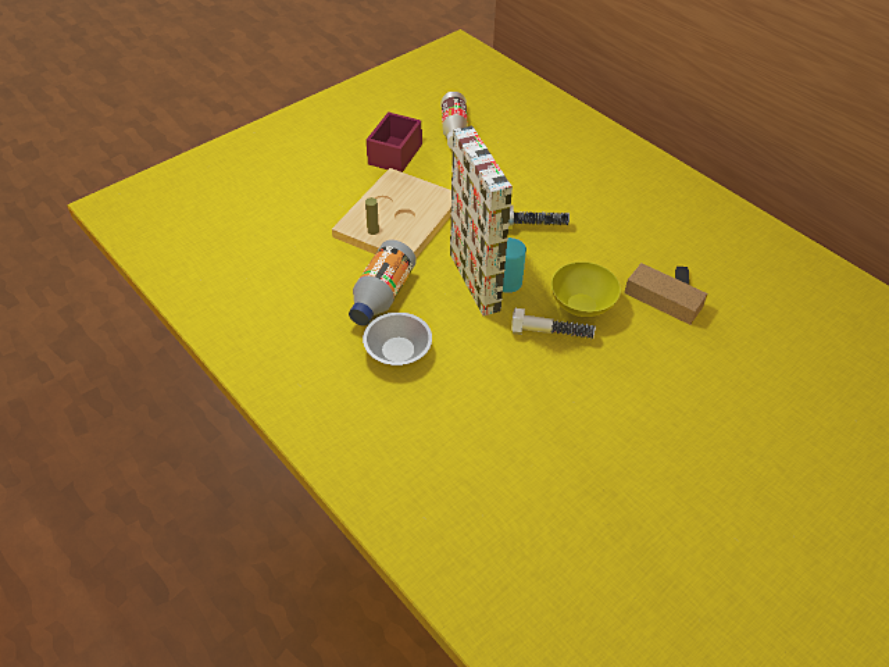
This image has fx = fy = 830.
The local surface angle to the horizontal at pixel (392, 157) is 90°.
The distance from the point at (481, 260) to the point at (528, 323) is 10 cm.
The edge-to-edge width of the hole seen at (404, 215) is 3 cm.
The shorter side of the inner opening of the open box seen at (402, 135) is 5 cm.
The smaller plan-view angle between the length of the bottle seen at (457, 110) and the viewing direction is 3°.
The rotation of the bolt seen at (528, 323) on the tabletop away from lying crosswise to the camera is 10°.
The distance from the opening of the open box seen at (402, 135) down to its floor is 4 cm.
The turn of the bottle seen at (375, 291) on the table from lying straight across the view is 68°.
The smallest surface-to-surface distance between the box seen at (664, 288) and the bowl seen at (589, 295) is 2 cm.
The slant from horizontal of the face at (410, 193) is 0°.
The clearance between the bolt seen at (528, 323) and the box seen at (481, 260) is 2 cm.
